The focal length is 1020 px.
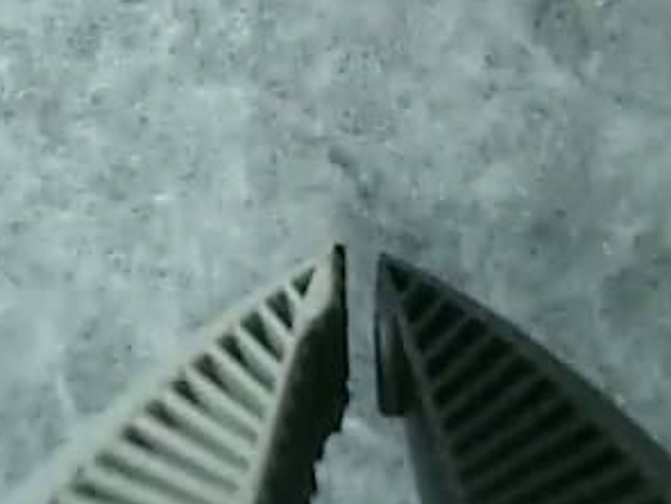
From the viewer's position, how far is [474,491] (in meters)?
0.094

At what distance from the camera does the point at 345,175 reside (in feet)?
0.492

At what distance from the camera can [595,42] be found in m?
0.147

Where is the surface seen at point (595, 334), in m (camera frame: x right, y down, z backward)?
(0.036, 0.012, -0.142)

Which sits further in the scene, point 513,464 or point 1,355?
point 1,355

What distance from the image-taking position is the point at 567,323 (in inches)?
5.63

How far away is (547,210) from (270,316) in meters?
0.046

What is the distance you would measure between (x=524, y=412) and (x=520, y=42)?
0.067 m

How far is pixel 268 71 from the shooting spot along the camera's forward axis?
15.3 centimetres

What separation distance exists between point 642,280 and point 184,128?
71mm

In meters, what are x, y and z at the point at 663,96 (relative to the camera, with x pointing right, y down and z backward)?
(0.048, -0.023, -0.145)

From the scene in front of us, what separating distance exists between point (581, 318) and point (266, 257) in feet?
0.151

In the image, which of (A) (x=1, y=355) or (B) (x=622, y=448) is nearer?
(B) (x=622, y=448)

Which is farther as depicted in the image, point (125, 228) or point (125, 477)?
point (125, 228)

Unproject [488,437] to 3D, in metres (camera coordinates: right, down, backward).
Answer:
(0.015, 0.018, -0.100)

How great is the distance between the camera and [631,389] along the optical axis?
0.140 m

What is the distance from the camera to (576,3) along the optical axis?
14.8 centimetres

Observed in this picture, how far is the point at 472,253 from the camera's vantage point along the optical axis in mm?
146

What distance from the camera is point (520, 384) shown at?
0.106 m

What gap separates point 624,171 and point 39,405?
0.089m
